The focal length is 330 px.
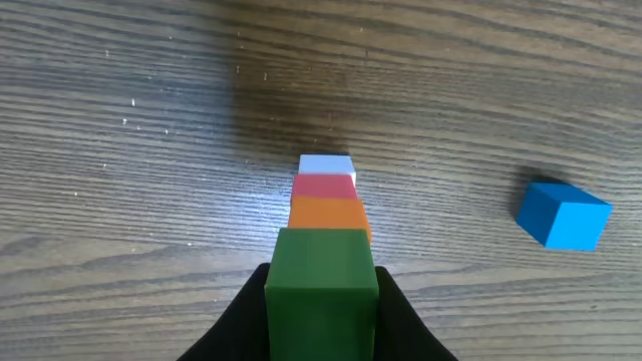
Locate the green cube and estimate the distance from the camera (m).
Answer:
[321,286], 0.076 m

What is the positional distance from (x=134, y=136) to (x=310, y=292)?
137 millimetres

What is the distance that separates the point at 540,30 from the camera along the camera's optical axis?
15.3 cm

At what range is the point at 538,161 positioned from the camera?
0.174 metres

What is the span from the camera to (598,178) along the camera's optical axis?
0.179 metres

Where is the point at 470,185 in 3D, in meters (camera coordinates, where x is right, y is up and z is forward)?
(0.083, -0.001, 0.178)

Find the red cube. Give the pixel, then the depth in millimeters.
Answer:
(324, 186), 131 millimeters

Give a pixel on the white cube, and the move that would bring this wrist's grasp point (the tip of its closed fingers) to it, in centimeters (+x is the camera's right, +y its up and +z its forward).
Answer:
(326, 163), offset (0.3, 4.0, 5.8)

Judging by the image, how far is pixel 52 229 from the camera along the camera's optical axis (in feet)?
0.595

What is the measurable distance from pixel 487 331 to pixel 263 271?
190mm

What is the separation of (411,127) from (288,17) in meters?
0.079

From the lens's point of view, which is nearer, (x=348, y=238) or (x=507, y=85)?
(x=348, y=238)

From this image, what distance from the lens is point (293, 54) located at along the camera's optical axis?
0.153m

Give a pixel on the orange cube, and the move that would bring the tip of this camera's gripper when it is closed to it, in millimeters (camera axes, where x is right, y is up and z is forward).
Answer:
[329,217], offset (3, 20, 10)

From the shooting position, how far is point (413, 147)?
0.170m

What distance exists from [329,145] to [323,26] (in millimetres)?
56

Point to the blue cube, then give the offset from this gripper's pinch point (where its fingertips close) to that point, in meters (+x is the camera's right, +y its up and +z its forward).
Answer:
(564, 214), offset (0.118, 0.016, 0.057)

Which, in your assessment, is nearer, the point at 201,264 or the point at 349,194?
the point at 349,194

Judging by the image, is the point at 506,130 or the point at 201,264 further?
the point at 201,264

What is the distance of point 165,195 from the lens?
17.6 centimetres

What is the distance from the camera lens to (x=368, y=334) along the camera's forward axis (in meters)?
0.080

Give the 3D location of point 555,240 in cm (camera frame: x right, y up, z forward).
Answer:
(11.7, -2.8, 16.2)
